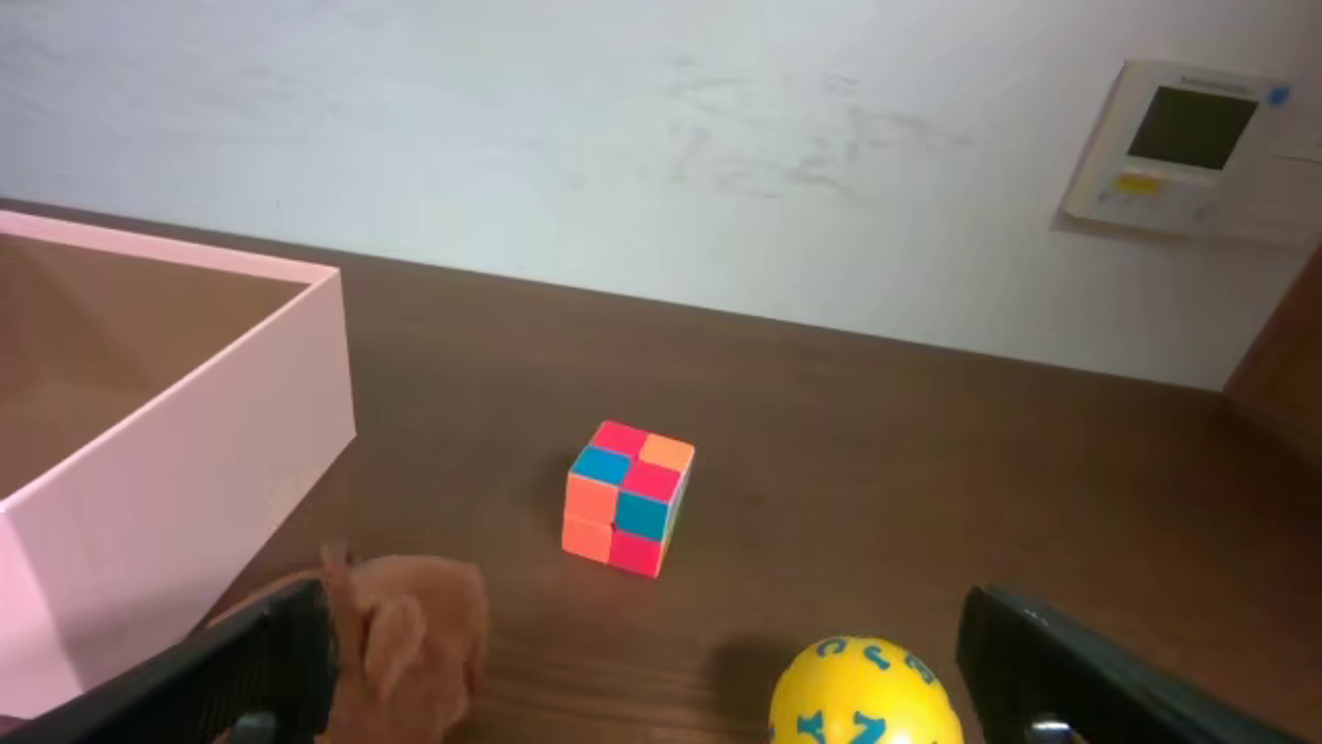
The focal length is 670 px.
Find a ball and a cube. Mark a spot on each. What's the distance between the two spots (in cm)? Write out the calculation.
Ball: at (860, 693), depth ≈ 21.5 cm
Cube: at (631, 468), depth ≈ 31.8 cm
Offset in the image plane ≈ 9.7 cm
Depth offset = 31.8 - 21.5 = 10.3 cm
Total distance = sqrt(offset in the image plane^2 + depth offset^2) = sqrt(9.7^2 + 10.3^2) = 14.1 cm
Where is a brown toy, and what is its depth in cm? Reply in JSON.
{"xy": [405, 600], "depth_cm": 22.0}
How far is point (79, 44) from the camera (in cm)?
54.4
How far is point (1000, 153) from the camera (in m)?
0.531
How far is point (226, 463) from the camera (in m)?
0.272
